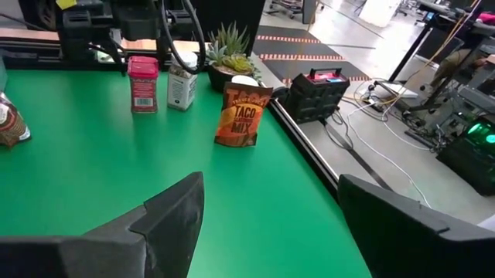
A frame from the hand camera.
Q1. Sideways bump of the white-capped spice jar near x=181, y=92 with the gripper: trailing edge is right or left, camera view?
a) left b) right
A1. b)

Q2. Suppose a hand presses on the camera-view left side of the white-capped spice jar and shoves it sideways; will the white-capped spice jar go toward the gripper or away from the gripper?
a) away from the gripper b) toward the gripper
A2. b)

